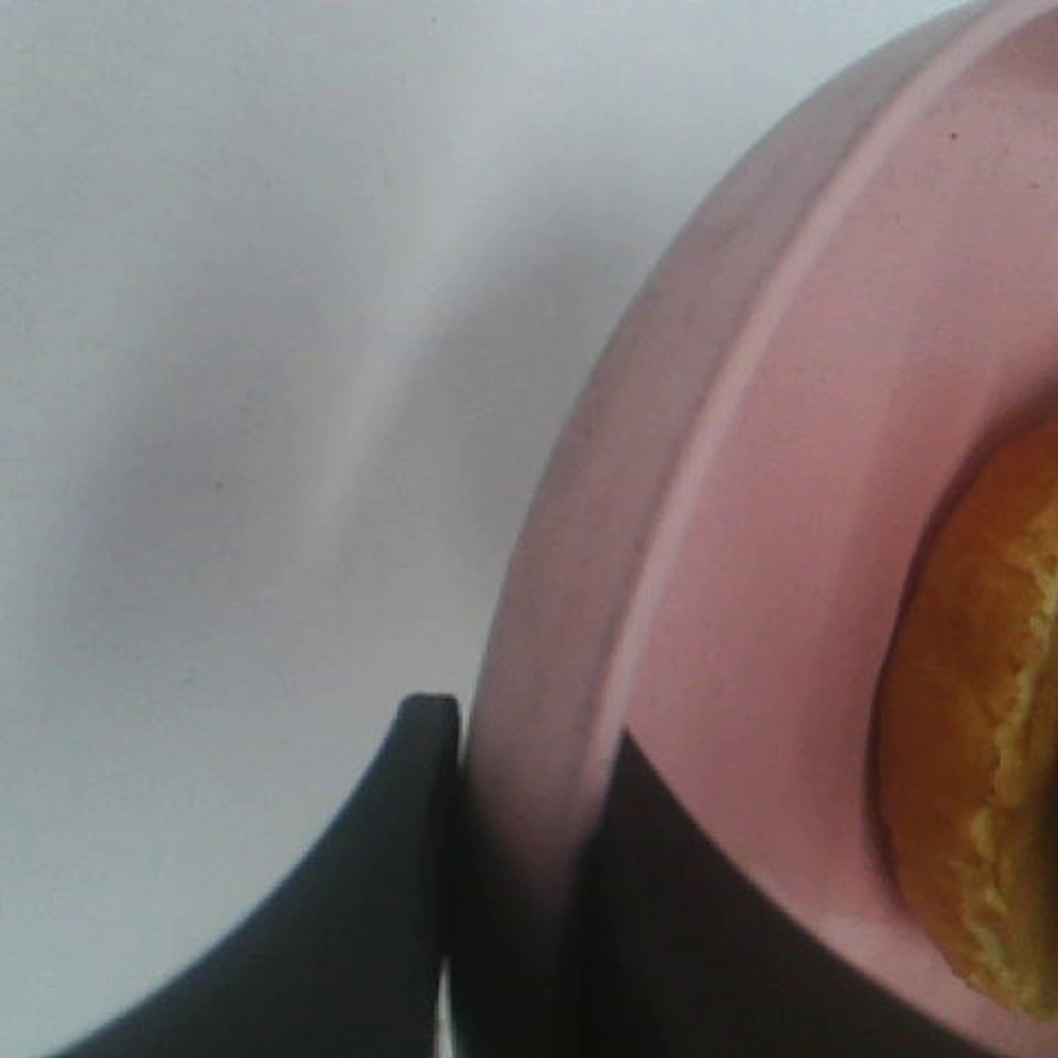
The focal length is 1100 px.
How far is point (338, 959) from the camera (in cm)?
7.0
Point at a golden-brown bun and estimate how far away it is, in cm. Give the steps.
Position in the image: (990, 706)
Opposite edges: (981, 989), (1057, 419)
Span in pixels = sqrt((1057 - 981)**2 + (989 - 419)**2) = 575 px
Physical span ~ 8.0 cm
Distance from the camera = focal length * physical span / span in pixels = 1100 * 8.0 / 575 = 15.3 cm
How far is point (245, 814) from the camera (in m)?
0.216
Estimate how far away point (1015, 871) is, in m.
0.145
